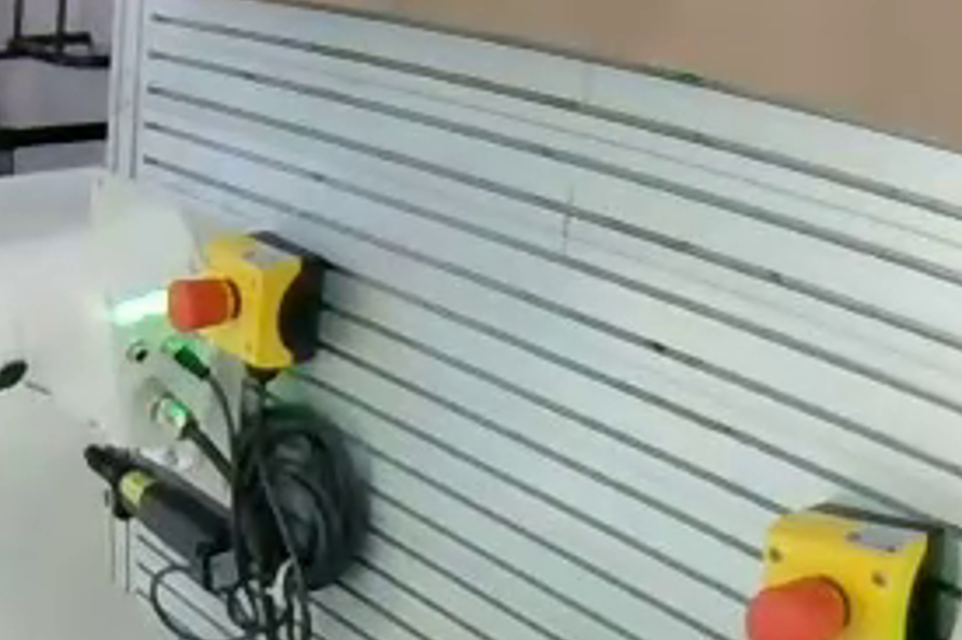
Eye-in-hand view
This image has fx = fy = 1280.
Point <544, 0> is 0.0 in above the table.
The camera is 17.1 in above the table.
